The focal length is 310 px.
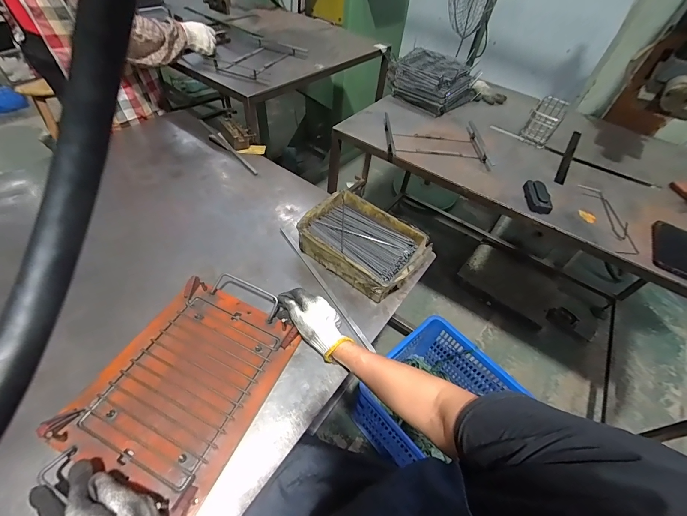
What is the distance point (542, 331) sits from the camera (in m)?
1.423

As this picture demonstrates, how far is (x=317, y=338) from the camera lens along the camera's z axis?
534 millimetres

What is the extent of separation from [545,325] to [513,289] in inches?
8.35

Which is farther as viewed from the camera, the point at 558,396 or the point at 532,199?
the point at 558,396

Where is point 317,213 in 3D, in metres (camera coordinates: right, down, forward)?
(-0.058, -0.099, 0.701)

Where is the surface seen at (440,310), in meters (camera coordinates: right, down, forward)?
(0.459, 0.250, 1.482)

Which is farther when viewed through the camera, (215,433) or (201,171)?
(201,171)

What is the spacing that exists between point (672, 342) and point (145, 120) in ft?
7.536

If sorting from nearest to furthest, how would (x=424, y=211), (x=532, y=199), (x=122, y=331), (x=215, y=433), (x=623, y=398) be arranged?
(x=215, y=433)
(x=122, y=331)
(x=532, y=199)
(x=623, y=398)
(x=424, y=211)

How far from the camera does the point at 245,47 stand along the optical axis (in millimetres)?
1106

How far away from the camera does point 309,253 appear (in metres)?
0.700

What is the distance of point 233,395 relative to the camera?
49.5cm

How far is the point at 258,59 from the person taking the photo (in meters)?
1.037

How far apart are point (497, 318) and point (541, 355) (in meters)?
0.226

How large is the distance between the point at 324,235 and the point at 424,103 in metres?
0.663

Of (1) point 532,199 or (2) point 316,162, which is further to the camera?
(2) point 316,162

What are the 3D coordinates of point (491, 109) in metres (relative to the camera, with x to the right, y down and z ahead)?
(0.537, -0.540, 1.136)

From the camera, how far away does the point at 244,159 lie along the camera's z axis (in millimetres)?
921

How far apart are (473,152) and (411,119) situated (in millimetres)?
258

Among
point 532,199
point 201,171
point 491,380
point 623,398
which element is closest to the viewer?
point 532,199

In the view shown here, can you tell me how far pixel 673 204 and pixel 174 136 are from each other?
54.70 inches

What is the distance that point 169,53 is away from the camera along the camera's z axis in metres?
0.910

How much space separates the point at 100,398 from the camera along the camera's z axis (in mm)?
471
